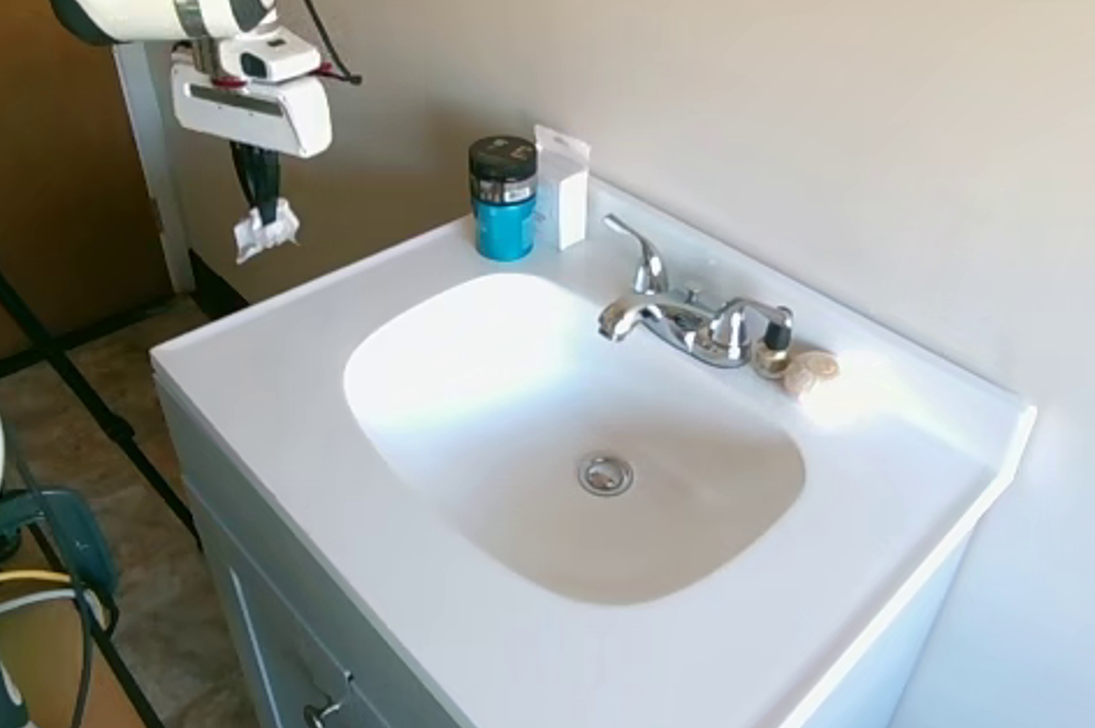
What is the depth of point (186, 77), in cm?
95.8
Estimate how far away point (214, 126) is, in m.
0.966
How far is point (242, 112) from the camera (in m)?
0.933
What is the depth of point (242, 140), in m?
0.954
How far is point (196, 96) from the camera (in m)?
0.963
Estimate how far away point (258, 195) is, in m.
0.987
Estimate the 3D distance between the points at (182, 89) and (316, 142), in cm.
18.2
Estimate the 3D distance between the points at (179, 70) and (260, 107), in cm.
11.8
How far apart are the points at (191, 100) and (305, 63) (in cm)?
16.6
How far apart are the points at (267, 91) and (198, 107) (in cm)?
13.1
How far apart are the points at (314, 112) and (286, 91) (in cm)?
3.5
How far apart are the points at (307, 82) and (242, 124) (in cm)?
9.4
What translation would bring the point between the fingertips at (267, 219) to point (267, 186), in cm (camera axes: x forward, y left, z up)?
-3.1, -1.1, 3.3
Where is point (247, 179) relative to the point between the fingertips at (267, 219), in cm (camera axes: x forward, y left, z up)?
-2.8, 1.3, 4.1
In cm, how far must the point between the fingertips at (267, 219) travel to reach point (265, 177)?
6.0
